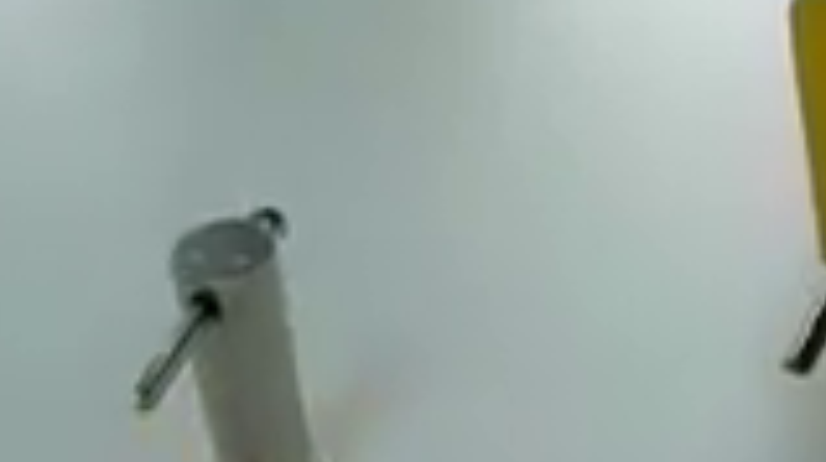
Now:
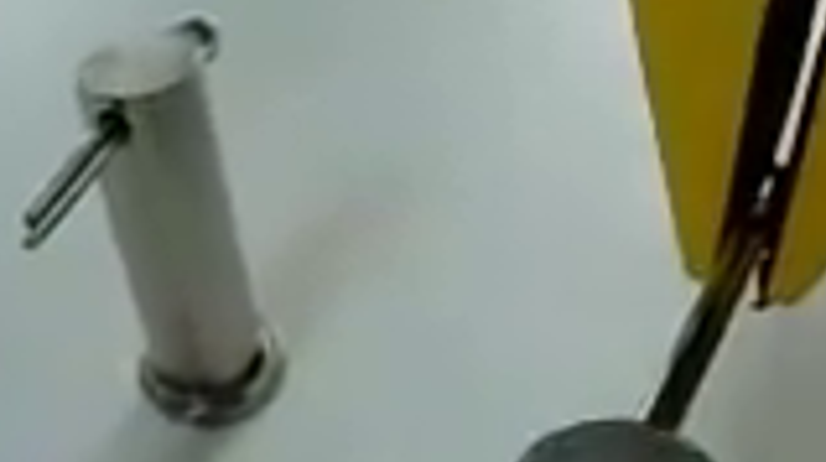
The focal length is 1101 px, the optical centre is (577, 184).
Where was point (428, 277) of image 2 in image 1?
[452, 416]
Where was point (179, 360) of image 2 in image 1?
out of view
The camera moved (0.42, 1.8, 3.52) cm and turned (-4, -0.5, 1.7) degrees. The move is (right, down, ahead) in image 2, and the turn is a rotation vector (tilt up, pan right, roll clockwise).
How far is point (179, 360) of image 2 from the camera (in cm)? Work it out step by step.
Match in image 1: out of view, so can't triangulate
Depth ≈ 17.4 cm
